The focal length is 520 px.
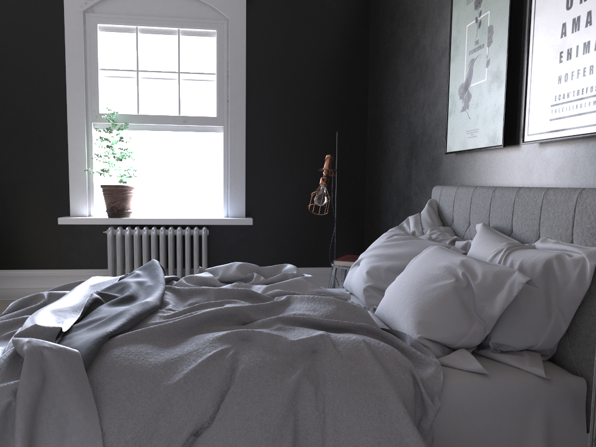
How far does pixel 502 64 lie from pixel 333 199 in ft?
10.4

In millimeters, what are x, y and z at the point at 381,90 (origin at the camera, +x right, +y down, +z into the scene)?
(869, -1490, 5367)

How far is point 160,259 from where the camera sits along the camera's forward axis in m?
5.37

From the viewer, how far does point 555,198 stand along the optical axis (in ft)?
7.38

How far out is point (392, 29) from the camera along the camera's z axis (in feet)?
16.4

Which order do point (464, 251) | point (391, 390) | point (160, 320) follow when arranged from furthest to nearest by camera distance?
point (464, 251) > point (160, 320) > point (391, 390)

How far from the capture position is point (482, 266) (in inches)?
83.8

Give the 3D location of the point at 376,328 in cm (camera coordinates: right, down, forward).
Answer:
(33, 40, 218)

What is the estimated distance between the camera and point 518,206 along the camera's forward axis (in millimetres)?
2524

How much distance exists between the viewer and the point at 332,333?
7.04ft

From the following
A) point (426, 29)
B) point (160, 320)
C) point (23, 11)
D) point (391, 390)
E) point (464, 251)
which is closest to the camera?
point (391, 390)

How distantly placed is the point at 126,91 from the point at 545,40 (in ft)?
14.0

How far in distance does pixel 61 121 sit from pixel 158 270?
3305mm

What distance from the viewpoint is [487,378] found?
1.97 metres

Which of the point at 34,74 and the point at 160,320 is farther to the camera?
the point at 34,74

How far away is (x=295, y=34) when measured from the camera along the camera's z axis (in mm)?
5701

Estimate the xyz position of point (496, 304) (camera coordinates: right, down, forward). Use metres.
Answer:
(0.79, 0.28, 2.06)

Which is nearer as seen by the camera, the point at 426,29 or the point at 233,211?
the point at 426,29

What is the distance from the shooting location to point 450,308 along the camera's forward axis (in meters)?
2.14

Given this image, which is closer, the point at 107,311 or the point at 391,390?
the point at 391,390

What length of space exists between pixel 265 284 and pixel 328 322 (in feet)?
2.73

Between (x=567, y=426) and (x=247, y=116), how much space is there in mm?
4551

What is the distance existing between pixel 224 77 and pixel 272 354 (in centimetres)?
424
